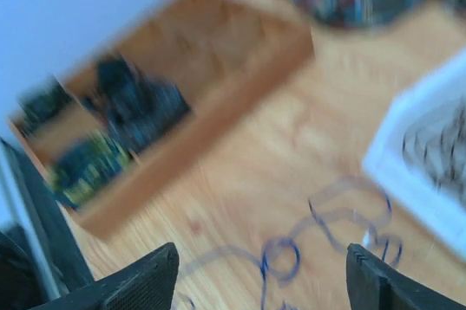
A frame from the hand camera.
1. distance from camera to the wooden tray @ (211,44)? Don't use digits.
eighteen inches
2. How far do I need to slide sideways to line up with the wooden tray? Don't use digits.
left by three inches
